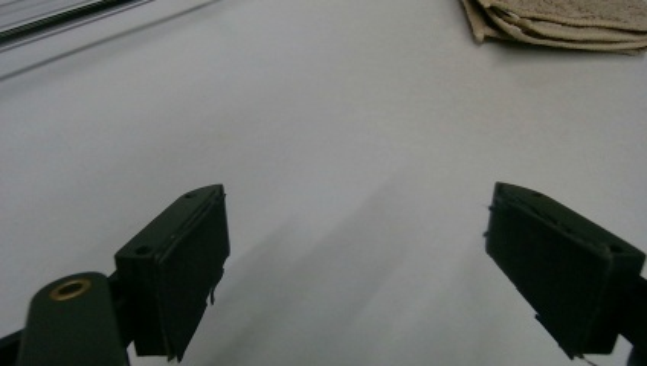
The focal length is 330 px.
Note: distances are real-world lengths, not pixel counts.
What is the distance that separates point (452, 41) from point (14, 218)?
0.802 feet

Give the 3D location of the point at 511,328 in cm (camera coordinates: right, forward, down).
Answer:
(7.1, 12.4, 5.5)

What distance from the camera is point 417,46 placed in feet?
0.68

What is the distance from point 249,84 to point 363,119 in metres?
0.06

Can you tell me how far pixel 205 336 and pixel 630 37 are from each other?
301mm

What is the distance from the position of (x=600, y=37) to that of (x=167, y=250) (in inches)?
10.95

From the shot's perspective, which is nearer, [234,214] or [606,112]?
[234,214]

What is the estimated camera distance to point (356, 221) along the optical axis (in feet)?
0.46

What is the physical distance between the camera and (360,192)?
0.15 metres

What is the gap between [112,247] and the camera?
0.12 meters

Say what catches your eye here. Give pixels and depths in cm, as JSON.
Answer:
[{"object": "folded towel", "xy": [563, 19], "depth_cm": 21.1}]

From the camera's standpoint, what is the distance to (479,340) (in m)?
0.12

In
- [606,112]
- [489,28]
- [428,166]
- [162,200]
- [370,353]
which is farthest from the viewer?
[489,28]

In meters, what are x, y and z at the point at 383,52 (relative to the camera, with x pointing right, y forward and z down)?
(0.036, 0.201, -0.080)

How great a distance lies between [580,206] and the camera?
15.7 cm

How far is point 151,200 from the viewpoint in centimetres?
13.6

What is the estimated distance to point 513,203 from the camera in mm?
83

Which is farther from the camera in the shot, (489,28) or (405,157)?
(489,28)
